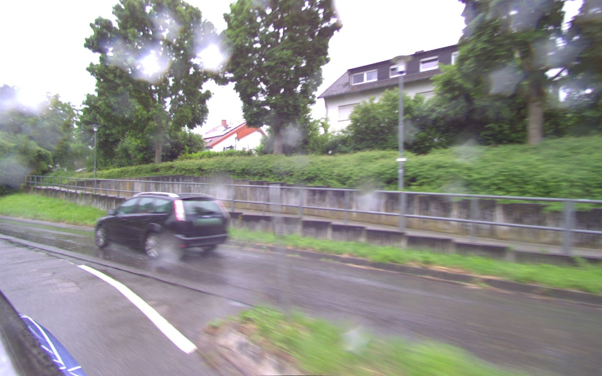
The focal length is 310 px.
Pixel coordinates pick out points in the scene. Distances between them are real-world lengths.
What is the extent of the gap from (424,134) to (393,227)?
317 inches

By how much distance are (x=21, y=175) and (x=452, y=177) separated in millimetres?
33700

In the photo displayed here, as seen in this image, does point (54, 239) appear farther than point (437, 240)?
Yes

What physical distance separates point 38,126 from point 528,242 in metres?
50.5

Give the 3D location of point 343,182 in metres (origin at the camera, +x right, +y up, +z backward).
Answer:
(1.64, 0.14, -10.84)

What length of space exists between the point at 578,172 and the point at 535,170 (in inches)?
31.8

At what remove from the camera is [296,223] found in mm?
8980

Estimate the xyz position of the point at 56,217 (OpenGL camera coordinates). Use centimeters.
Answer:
(-1225, -155, -1601)

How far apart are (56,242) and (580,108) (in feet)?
63.0

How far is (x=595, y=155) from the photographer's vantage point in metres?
7.69

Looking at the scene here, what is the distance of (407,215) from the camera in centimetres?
911

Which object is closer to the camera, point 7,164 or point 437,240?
point 437,240

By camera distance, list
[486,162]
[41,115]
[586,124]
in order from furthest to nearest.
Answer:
1. [41,115]
2. [586,124]
3. [486,162]

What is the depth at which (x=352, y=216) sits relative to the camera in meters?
10.2

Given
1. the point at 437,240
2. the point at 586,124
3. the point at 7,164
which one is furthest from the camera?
the point at 7,164

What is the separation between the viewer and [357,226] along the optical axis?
8.77 metres

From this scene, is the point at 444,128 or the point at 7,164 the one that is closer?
the point at 444,128

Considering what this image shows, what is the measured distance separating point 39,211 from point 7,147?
15520 mm

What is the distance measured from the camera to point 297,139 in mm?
19571

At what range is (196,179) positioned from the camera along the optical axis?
50.8 feet

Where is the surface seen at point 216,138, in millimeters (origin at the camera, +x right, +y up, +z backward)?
(-11677, 6876, -45619)

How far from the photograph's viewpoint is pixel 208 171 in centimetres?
1564

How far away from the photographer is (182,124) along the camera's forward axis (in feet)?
62.4
